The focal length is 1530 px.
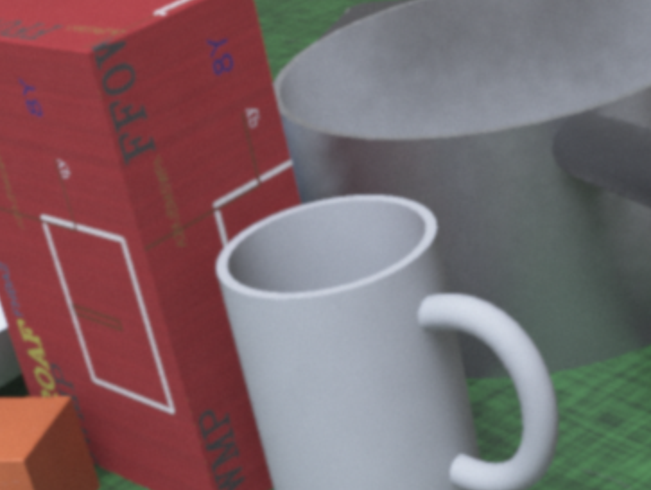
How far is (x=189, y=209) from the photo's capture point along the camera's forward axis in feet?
1.53

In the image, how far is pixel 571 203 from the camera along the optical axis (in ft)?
1.69

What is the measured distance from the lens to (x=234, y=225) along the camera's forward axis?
48.0 cm

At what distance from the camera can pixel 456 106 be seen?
67.3 centimetres

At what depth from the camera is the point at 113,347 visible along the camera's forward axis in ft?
1.64

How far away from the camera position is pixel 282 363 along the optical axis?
43.3 centimetres

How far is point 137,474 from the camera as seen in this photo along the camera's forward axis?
0.53 meters

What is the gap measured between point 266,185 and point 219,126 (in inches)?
1.10

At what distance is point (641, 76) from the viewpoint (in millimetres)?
640

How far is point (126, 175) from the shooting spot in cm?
44.7

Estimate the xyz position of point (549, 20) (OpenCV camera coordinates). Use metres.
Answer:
(0.094, -0.094, 0.654)

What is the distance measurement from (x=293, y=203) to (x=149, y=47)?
0.08 meters

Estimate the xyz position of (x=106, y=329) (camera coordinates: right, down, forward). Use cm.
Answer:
(-7.1, 2.7, 49.6)

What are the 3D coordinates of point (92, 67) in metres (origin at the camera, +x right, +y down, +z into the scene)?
(-0.066, -0.050, 0.433)
